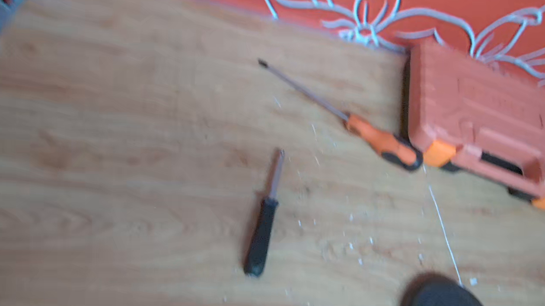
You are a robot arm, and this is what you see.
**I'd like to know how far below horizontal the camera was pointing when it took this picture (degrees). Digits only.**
57

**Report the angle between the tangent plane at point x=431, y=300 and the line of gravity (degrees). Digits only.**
82

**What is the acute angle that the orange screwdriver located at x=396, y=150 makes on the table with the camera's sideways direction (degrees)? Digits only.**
37

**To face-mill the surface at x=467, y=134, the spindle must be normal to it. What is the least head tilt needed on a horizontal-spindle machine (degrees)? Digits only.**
86

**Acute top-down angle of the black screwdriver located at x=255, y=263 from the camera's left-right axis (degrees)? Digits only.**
77

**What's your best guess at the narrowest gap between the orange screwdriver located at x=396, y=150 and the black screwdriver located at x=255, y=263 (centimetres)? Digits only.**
8.8

